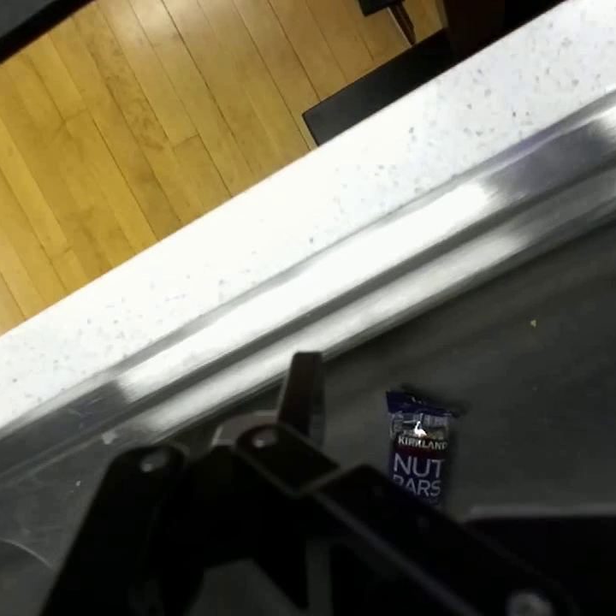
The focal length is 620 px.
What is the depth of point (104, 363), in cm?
29.8
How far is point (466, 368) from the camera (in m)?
0.393
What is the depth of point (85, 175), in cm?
126.1
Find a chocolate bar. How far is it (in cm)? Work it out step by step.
Position in the image: (422, 448)
Opposite edges: (390, 443), (450, 451)
Span in the image = √((450 − 390)² + (451 − 443)²) = 61 px
Physical span ≈ 3.8 cm
Depth = focal length × physical span ÷ span in the image = 620 × 3.8 ÷ 61 = 38.6 cm
